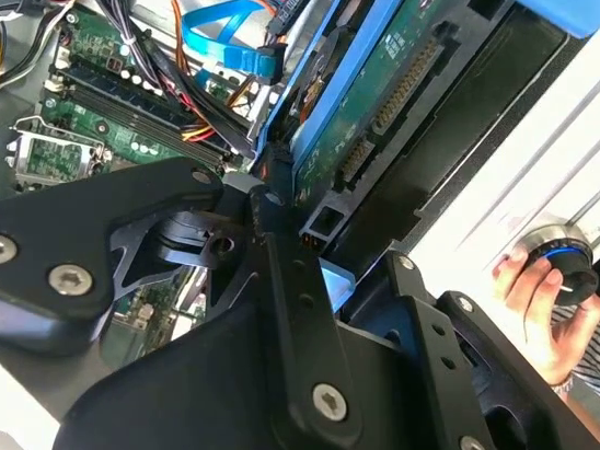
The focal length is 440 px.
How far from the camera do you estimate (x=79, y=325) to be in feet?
0.20

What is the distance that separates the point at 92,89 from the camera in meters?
0.31

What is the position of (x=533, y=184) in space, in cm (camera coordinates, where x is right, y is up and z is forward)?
(21.6, 3.8, 40.6)

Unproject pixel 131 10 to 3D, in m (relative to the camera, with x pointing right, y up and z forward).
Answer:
(-0.127, 0.162, 0.318)

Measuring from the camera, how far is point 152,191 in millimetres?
94

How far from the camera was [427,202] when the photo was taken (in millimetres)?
116

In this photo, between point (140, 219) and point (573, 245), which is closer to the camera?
point (140, 219)

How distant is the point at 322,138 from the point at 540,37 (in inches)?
2.44

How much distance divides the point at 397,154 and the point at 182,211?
55 mm

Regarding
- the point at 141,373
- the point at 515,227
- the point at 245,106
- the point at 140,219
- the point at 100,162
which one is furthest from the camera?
the point at 515,227

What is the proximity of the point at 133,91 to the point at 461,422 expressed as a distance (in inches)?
12.94

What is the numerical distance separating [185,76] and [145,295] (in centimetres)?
25.1

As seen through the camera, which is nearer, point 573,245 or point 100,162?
point 100,162

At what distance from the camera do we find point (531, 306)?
407mm

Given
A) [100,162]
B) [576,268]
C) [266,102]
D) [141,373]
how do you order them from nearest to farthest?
[141,373]
[266,102]
[100,162]
[576,268]

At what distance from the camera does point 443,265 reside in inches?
17.88

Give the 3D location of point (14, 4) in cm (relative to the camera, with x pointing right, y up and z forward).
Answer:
(-16.1, 12.4, 23.4)

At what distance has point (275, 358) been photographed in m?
0.07

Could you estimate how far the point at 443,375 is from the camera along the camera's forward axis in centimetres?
8.1

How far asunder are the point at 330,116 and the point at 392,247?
0.04 m

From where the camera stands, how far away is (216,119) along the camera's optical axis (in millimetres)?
279

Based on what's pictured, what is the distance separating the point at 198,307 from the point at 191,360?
0.41 m

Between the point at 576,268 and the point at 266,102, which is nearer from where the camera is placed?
the point at 266,102
